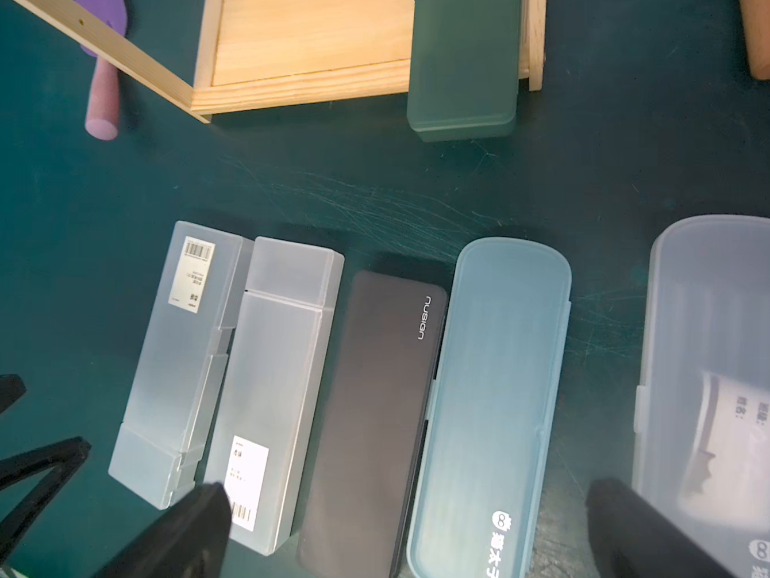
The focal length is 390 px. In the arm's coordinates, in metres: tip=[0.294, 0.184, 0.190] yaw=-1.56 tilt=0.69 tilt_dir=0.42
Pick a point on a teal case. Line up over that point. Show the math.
Teal case: pixel (493, 391)
Spot straight below the gripper: (480, 419)
Gap right in the image ≈ 0.008 m
Gap up in the image ≈ 0.017 m
Image right, in the arm's axes = (cos(yaw), sin(yaw)) = (cos(-1.56), sin(-1.56)) = (0.011, -1.000)
Image up, in the arm's axes = (-sin(yaw), cos(yaw)) = (1.000, 0.011)
Move = gap right × image right + gap up × image up = 0.008 × (0.011, -1.000) + 0.017 × (1.000, 0.011) = (0.017, -0.008) m
Goal = tip + move = (0.294, 0.184) + (0.017, -0.008) = (0.311, 0.176) m
Length of the move = √(0.017² + (-0.008)²) = 0.019 m
Lined up to begin with (within 0.02 m)? 0.019 < 0.02, so yes
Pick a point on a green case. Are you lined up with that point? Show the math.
Green case: pixel (463, 89)
Spot straight below the gripper: (480, 419)
Gap right in the image ≈ -0.003 m
Gap up in the image ≈ 0.194 m
Image right, in the arm's axes = (cos(yaw), sin(yaw)) = (cos(-1.56), sin(-1.56)) = (0.011, -1.000)
Image up, in the arm's axes = (-sin(yaw), cos(yaw)) = (1.000, 0.011)
Move = gap right × image right + gap up × image up = -0.003 × (0.011, -1.000) + 0.194 × (1.000, 0.011) = (0.194, 0.005) m
Goal = tip + move = (0.294, 0.184) + (0.194, 0.005) = (0.488, 0.189) m
Length of the move = √(0.194² + 0.005²) = 0.194 m
Lined up (within 0.02 m)? 0.194 ≥ 0.02, so no
